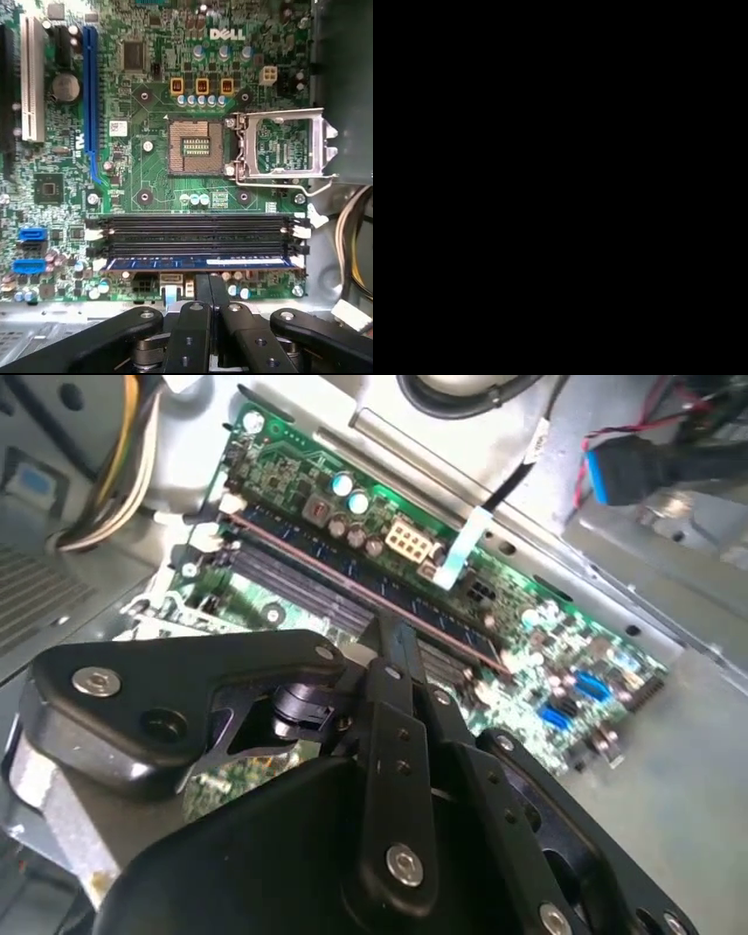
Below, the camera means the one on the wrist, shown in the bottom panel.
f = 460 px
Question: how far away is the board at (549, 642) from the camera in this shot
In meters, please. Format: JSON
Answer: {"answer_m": 0.234}

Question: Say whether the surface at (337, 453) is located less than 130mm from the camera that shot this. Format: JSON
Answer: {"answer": false}

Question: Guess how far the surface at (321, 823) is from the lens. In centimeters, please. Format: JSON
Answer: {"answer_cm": 7.2}

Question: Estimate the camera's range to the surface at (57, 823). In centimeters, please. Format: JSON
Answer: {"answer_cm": 6.7}

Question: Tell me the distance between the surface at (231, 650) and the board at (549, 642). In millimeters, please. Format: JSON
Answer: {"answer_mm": 183}

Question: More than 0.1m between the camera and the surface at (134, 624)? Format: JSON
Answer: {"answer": true}

